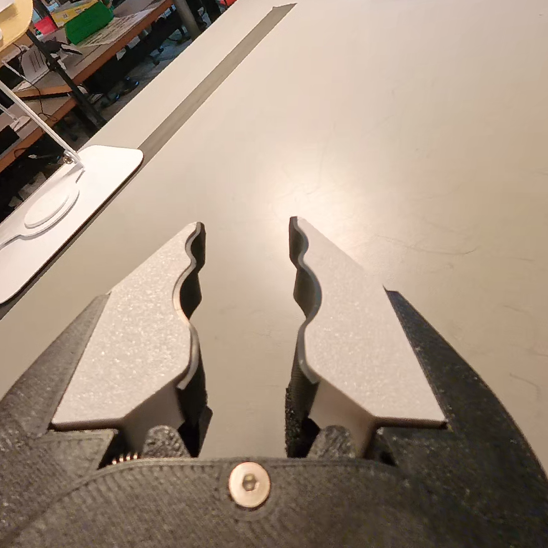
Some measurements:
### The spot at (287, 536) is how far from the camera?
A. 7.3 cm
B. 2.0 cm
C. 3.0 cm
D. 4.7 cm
D. 4.7 cm

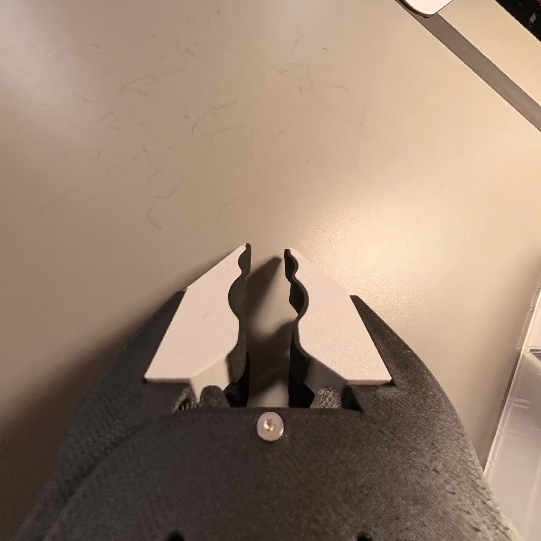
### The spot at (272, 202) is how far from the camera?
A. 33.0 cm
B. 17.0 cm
B. 17.0 cm

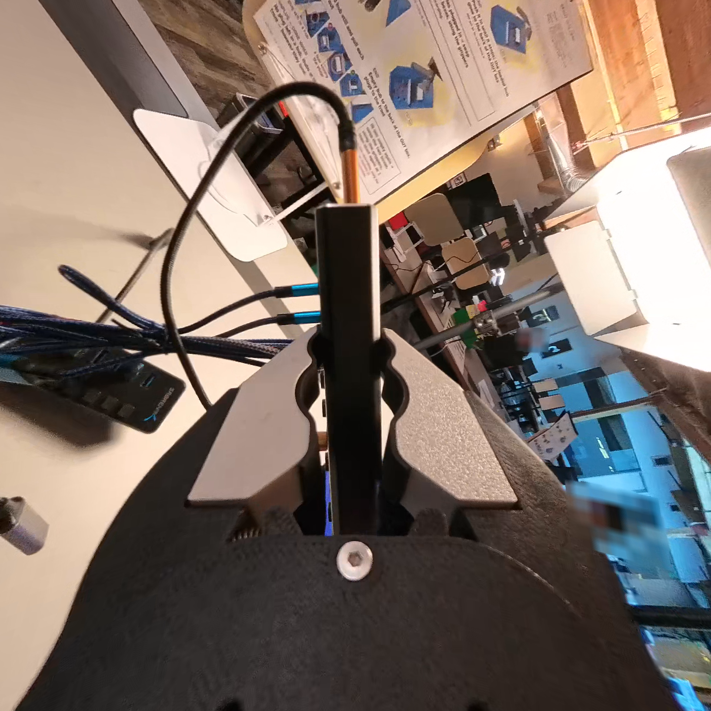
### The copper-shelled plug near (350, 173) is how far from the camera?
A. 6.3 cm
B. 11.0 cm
B. 11.0 cm

